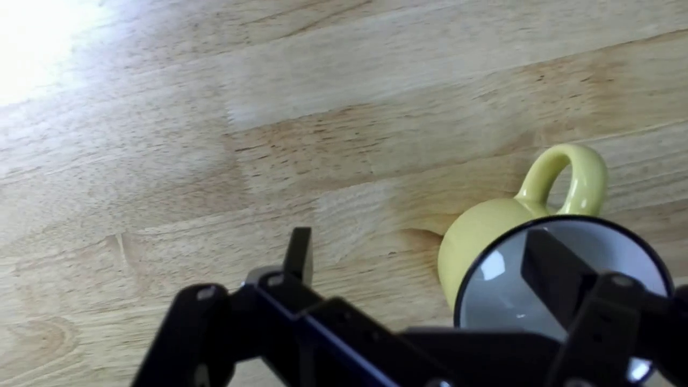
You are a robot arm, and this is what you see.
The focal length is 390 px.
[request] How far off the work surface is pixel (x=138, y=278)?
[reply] Its height is 0 mm.
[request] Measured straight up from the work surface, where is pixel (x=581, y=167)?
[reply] It's 66 mm up.
